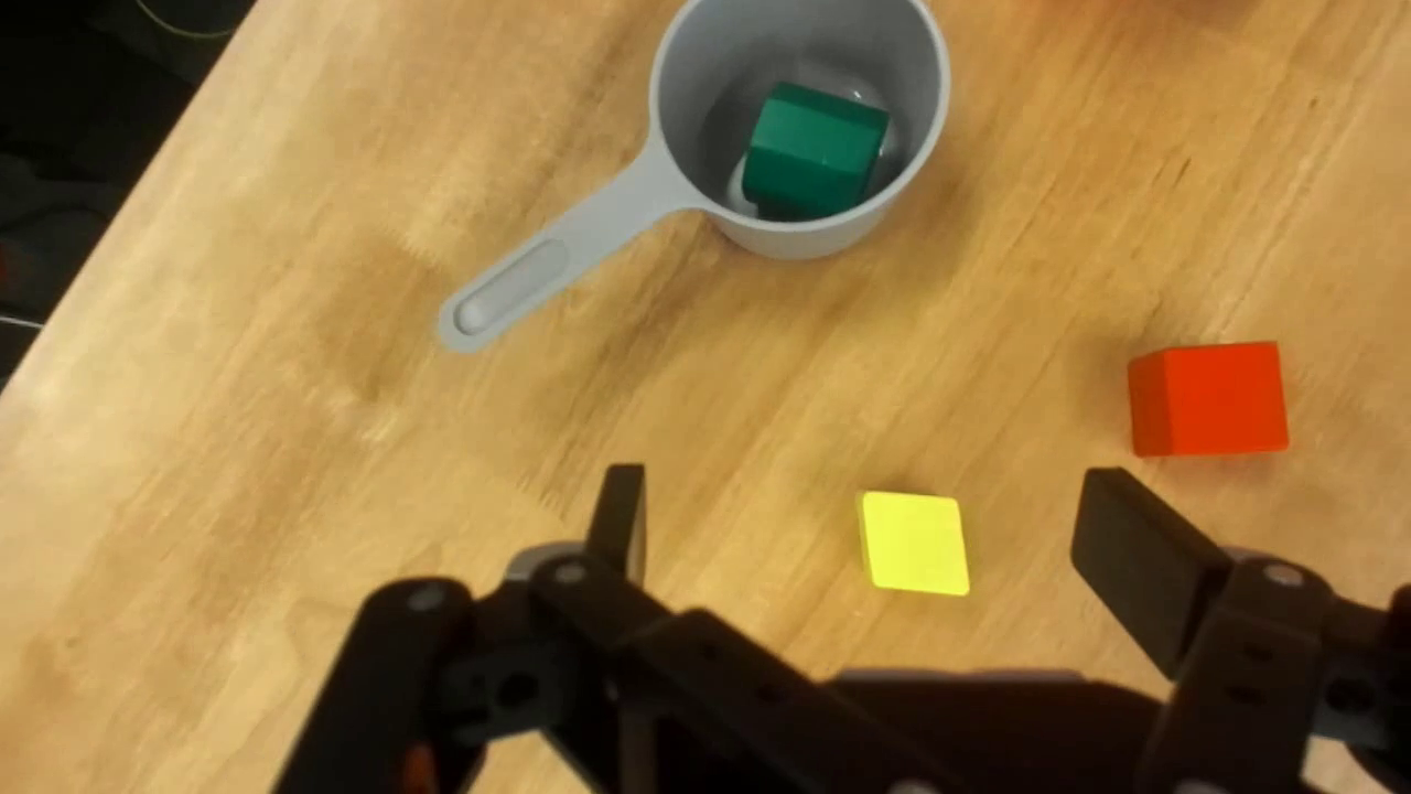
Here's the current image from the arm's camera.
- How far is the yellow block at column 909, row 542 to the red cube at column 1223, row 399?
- Roughly 10.1 centimetres
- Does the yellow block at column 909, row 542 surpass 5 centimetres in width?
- No
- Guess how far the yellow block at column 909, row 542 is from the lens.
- Roughly 24.1 centimetres
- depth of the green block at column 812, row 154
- Roughly 24.8 centimetres
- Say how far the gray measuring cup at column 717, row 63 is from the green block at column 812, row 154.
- Roughly 4.8 centimetres
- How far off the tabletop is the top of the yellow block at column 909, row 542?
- Roughly 3.5 centimetres
